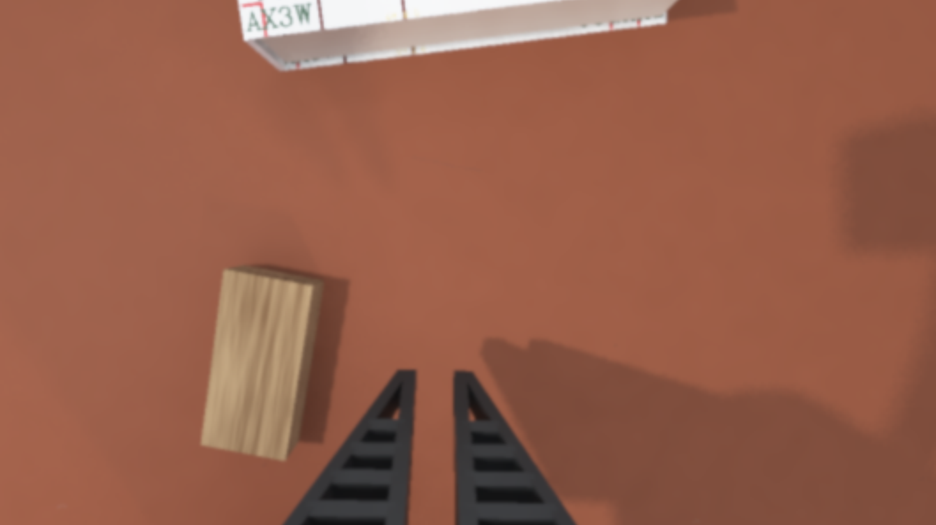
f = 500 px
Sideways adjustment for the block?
5.6 centimetres to the left

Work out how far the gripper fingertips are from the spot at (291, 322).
approx. 5.2 centimetres

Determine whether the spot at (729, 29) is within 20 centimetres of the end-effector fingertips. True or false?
true

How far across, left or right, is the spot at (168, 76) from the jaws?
8.7 centimetres to the left

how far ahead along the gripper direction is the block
approx. 2.1 centimetres

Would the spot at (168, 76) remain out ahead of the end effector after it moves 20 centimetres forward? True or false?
false

